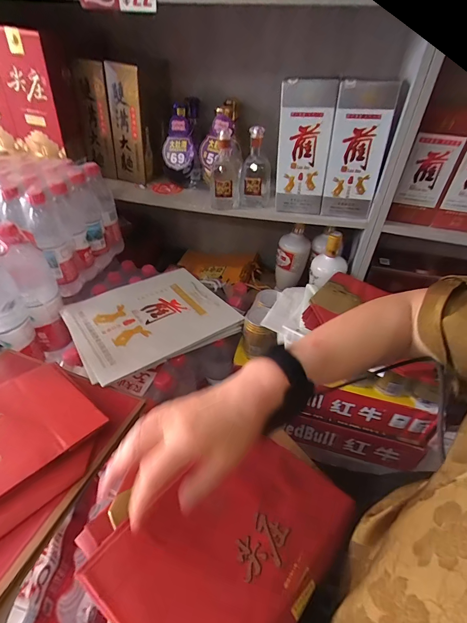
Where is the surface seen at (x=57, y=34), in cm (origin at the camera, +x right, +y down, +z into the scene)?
(-36.3, -57.3, 68.4)

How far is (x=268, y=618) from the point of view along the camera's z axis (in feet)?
0.98

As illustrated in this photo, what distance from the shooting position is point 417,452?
64.9cm

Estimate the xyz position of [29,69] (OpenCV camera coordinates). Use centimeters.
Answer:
(-43.0, -51.0, 69.7)

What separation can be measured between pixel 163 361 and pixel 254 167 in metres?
0.48

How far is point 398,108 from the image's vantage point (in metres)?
0.57

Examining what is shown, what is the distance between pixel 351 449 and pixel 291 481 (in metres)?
0.34

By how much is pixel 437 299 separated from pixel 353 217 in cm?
41.6

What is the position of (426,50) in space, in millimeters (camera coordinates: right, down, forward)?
(312, -422, 534)

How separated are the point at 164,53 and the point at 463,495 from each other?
103.5 centimetres

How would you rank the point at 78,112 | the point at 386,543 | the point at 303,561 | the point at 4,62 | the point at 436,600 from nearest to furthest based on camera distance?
the point at 436,600, the point at 386,543, the point at 303,561, the point at 4,62, the point at 78,112

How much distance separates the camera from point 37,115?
75.3 cm

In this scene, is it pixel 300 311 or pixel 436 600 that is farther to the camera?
pixel 300 311

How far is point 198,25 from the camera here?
796 millimetres

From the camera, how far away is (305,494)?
40.8 centimetres

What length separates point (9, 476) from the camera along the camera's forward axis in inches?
15.11

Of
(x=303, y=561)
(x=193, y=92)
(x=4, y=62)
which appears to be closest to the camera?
(x=303, y=561)

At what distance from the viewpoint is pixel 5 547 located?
34.9 centimetres

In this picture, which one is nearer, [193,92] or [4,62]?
[4,62]

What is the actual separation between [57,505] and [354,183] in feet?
2.38

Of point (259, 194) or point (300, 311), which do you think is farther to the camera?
point (259, 194)

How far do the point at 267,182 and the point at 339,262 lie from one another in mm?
255

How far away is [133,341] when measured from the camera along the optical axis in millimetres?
600
